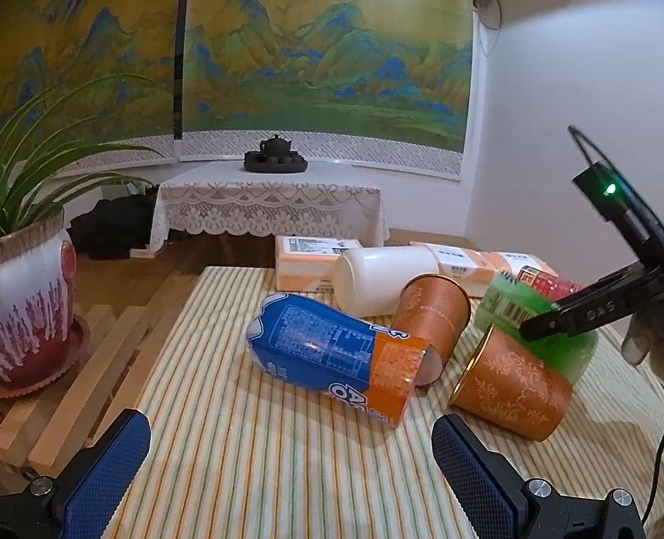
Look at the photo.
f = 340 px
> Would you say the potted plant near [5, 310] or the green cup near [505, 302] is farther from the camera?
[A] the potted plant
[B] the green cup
B
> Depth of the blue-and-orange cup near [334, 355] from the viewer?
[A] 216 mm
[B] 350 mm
A
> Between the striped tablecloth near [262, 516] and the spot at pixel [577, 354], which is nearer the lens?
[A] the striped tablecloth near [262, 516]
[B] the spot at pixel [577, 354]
A
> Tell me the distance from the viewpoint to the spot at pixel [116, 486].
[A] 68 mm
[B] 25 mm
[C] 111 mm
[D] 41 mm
A
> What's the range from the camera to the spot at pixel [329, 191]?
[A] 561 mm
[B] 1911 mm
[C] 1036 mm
C
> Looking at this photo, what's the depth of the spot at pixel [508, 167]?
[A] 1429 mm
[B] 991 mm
A
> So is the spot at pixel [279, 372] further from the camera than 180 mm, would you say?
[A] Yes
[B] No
A
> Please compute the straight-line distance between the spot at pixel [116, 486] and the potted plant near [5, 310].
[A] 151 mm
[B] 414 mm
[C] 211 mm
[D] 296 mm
C
